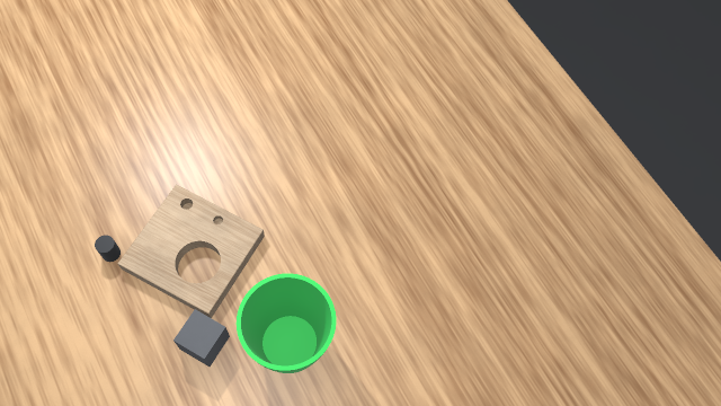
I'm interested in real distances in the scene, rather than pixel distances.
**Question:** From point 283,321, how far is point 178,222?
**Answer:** About 0.145 m

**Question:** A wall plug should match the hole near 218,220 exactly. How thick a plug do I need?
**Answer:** About 0.010 m

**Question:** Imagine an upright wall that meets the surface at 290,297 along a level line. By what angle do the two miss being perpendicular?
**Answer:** About 80 degrees

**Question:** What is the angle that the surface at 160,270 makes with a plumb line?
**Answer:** About 90 degrees

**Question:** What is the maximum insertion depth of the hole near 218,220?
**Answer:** About 0.007 m

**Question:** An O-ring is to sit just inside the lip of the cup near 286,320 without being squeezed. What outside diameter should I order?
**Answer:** About 0.076 m

